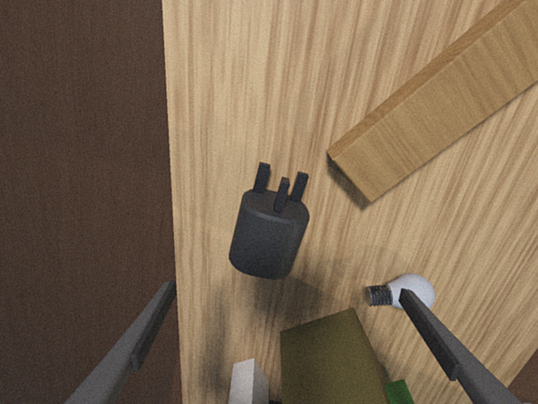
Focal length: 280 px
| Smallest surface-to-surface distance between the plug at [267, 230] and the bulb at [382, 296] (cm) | 5.8 |
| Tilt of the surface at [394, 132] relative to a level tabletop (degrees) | 0 |
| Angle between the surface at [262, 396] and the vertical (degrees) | 0 |
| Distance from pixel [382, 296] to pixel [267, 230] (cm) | 9.9 |
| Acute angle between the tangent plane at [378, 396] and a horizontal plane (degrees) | 90 |
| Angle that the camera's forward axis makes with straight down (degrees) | 26 |
